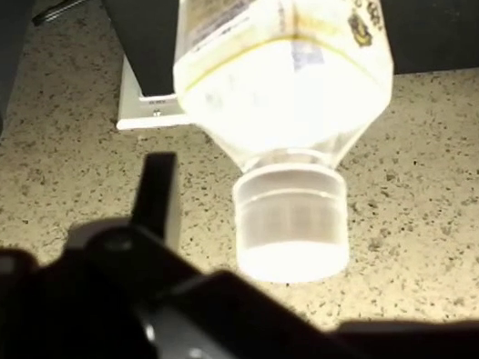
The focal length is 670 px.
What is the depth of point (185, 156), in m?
0.54
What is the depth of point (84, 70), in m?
0.59
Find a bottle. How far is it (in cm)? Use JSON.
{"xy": [282, 44], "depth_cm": 18.1}
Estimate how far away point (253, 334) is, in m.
0.09
